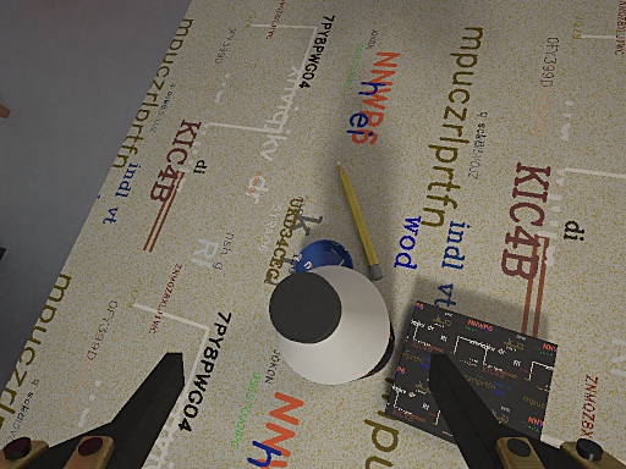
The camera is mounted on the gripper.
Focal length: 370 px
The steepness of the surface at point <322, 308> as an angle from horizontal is 0°.
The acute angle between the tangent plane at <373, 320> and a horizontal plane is 63°.
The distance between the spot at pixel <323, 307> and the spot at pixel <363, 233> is 21.9 cm.
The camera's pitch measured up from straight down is 23°.
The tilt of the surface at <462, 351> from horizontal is 0°.
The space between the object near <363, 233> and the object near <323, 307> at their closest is 2.3 cm.
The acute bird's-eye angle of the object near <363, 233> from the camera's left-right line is 75°.
